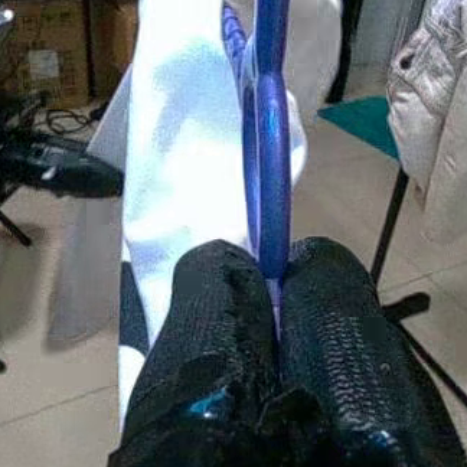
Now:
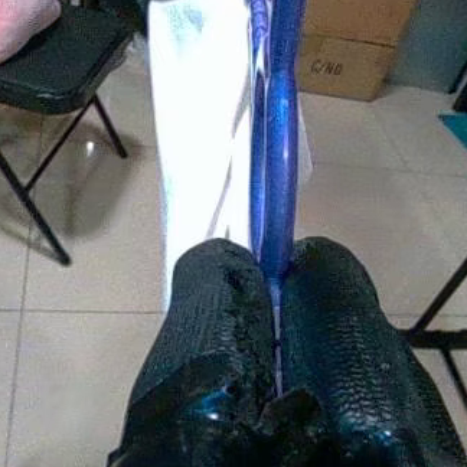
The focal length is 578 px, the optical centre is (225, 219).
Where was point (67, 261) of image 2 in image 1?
[1, 367]
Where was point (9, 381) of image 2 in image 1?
out of view
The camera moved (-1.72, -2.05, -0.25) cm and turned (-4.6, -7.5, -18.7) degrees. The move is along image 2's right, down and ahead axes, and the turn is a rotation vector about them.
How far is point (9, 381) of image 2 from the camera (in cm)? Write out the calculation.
In image 1: out of view, so can't triangulate
Depth ≈ 99.7 cm
